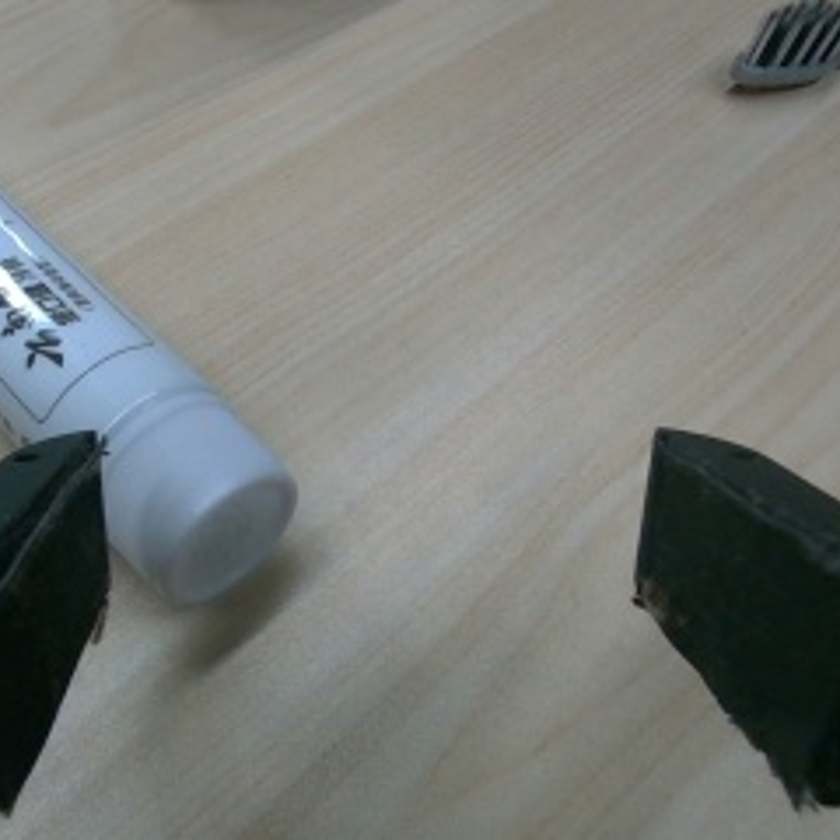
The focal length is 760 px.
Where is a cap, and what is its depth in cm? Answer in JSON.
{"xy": [197, 484], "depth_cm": 11.0}
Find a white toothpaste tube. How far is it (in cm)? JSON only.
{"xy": [64, 362], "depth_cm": 12.0}
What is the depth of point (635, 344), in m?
0.153
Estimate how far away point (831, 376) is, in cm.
14.8
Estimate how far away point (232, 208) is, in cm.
17.9
